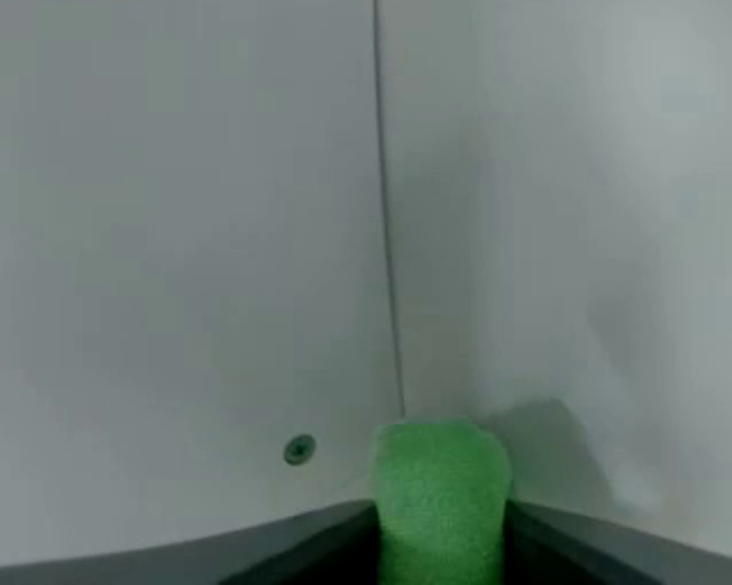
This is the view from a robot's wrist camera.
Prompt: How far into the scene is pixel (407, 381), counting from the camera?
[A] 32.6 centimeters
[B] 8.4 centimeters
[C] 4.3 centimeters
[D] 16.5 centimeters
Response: [D]

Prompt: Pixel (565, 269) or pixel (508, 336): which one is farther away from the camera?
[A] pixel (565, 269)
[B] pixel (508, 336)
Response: [B]

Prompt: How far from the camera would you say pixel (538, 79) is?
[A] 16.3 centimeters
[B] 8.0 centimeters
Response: [B]

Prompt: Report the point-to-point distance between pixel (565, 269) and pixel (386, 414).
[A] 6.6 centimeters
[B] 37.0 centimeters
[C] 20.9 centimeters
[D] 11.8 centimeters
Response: [D]

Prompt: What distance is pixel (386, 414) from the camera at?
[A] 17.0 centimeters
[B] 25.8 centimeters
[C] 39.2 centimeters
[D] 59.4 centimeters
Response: [A]

